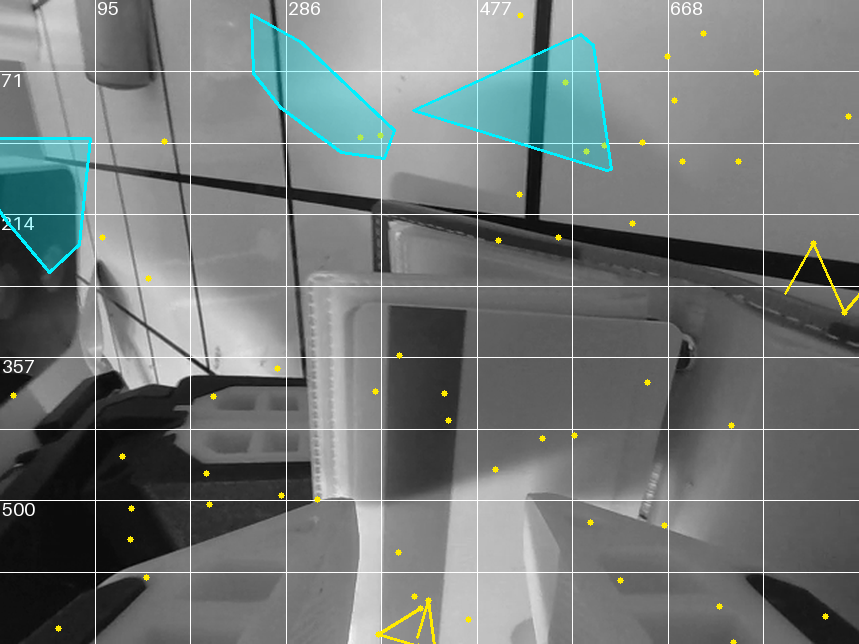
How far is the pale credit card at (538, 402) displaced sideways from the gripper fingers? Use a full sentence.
In the left-right direction, the pale credit card at (538, 402) is displaced from the claw by 16 mm to the right.
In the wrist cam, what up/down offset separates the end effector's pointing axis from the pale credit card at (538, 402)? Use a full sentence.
Measured in the wrist cam image, the pale credit card at (538, 402)'s vertical distance from the end effector's aim line is 22 mm up.
